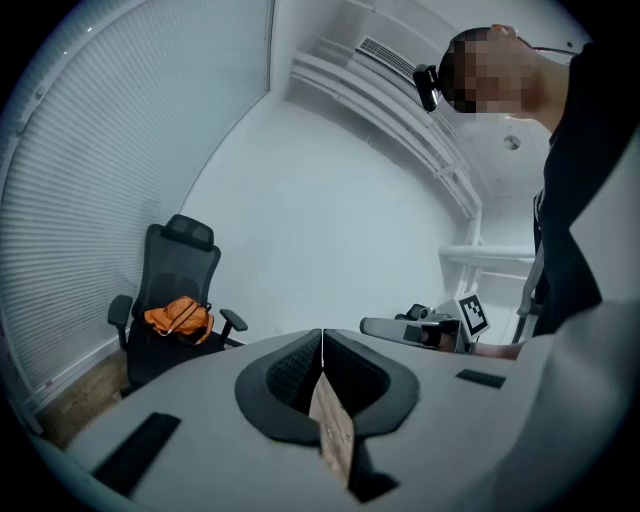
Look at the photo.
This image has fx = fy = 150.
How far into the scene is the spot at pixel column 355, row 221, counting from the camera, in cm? Its depth is about 144.2 cm.
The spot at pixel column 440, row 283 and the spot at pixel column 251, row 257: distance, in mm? Looks like 2466 mm.
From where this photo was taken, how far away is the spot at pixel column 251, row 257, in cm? It's roughly 115.4 cm from the lens.
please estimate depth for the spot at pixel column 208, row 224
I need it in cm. It's about 101.0 cm away.
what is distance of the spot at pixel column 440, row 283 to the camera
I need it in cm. Somewhere near 187.0 cm.
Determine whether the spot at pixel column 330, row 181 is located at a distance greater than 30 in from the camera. Yep
